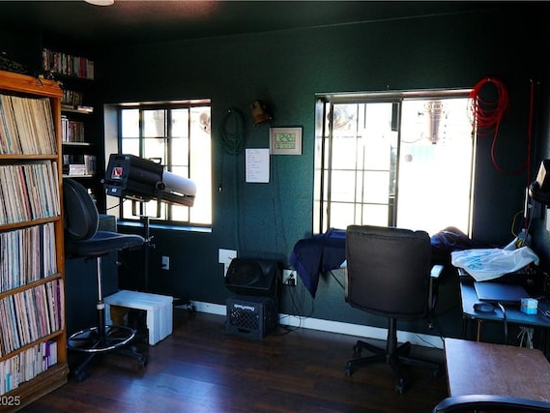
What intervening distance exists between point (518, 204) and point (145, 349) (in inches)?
113

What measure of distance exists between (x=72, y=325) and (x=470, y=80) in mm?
3354

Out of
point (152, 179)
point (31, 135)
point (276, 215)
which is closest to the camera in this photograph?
point (31, 135)

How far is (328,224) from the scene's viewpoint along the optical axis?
12.6 feet

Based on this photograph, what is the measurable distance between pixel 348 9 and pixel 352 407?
259cm

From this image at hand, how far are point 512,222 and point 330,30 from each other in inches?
78.1

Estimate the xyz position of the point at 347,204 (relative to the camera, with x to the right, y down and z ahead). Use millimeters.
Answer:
(612, -16, 3749)

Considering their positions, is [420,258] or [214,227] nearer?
[420,258]

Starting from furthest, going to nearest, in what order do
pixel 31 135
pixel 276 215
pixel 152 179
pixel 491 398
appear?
pixel 276 215 > pixel 152 179 > pixel 31 135 > pixel 491 398

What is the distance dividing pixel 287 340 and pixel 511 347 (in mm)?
1967

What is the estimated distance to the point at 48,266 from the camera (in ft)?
8.66

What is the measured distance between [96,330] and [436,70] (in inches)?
122

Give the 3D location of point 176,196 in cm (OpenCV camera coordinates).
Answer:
(-78, -8, 350)

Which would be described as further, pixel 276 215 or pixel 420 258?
pixel 276 215

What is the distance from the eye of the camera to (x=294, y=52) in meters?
3.62

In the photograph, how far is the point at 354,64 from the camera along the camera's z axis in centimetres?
346

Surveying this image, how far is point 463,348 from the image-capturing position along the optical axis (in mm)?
1736

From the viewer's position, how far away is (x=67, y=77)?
4108 millimetres

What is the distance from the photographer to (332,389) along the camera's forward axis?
273 cm

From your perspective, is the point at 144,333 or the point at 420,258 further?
the point at 144,333

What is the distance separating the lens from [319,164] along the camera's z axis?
3.73m

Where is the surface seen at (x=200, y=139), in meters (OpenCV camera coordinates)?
(-0.70, -0.63, 4.18)

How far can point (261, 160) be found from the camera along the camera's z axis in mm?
3791
